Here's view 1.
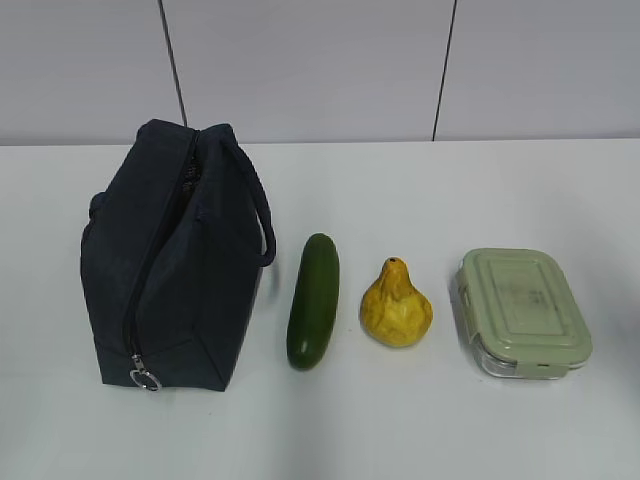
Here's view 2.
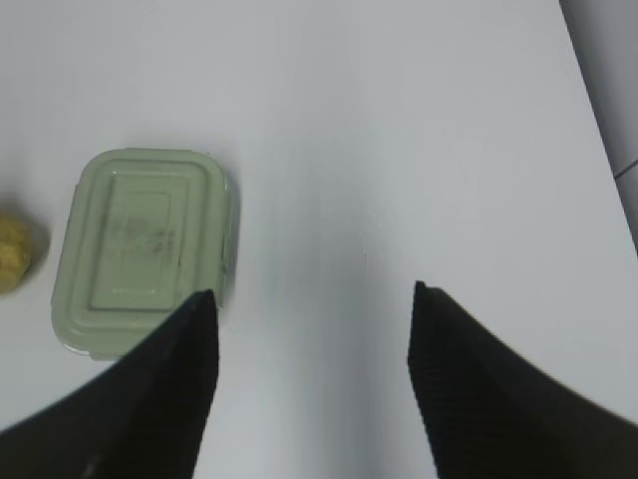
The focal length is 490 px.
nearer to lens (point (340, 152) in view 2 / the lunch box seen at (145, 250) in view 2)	the lunch box seen at (145, 250) in view 2
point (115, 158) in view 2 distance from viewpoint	34 cm
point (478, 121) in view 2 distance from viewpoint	44 cm
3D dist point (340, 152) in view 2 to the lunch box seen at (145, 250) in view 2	18 cm
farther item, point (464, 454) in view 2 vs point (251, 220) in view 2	point (251, 220) in view 2
